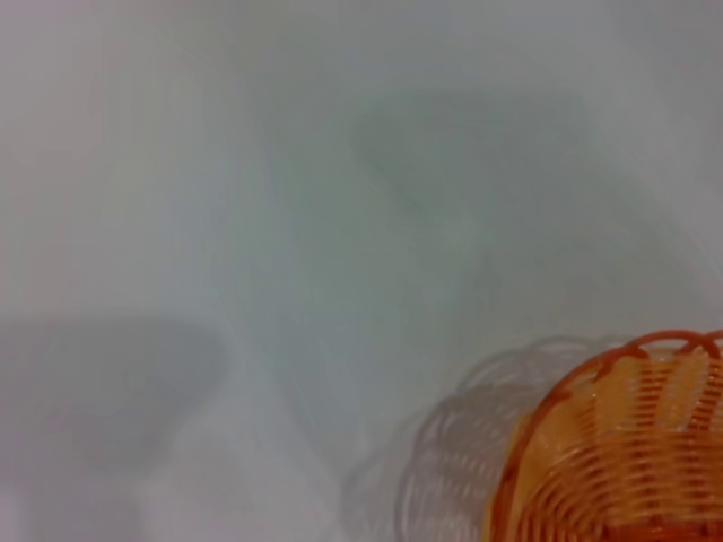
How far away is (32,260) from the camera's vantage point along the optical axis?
227 millimetres

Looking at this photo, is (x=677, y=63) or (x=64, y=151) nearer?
(x=64, y=151)

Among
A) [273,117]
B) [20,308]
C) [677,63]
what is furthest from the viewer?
[677,63]

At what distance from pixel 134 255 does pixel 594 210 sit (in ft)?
0.63

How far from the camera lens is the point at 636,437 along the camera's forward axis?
0.810 feet

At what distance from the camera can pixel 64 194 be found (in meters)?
0.24

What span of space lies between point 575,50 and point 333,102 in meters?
0.13

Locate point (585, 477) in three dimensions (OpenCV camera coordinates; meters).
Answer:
(0.080, 0.071, 0.241)

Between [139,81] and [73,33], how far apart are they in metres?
0.03

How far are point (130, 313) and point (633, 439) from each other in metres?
0.18

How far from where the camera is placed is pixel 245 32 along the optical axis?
281 mm

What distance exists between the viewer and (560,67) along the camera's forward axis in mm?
324

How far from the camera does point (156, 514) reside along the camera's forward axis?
0.21 m

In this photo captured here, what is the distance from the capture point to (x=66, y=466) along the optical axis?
8.25 inches

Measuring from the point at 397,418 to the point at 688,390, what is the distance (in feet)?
0.34

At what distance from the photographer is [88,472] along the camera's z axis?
211mm

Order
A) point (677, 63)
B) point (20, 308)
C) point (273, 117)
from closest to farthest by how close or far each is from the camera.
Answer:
point (20, 308), point (273, 117), point (677, 63)

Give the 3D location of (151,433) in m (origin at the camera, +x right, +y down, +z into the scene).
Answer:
(-0.064, 0.051, 0.220)

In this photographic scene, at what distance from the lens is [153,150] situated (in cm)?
25.2

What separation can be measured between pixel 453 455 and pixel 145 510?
0.344 feet

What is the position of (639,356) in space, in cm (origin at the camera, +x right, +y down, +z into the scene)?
(9.4, 2.7, 22.9)

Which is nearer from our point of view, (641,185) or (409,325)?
(409,325)

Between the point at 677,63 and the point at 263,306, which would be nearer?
the point at 263,306
